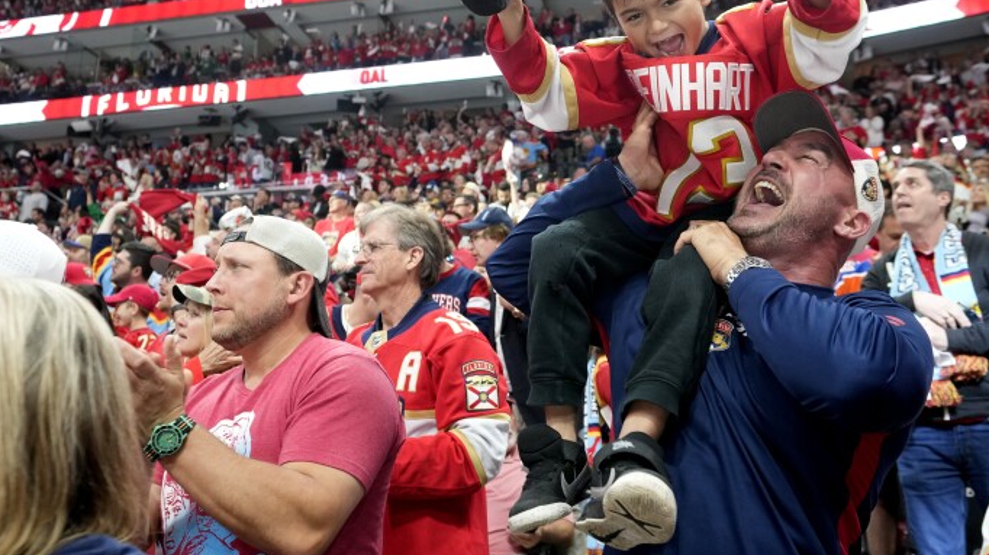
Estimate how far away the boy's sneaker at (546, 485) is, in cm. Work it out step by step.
Opposite edges: (543, 423), (530, 532)
Real size across the view ≈ 21.3 cm
Size in pixels = sqrt((543 - 530)^2 + (532 - 423)^2) = 110 px
Focal length ≈ 870 px
Depth = focal length * real size / size in pixels = 870 * 21.3 / 110 = 168.5 cm
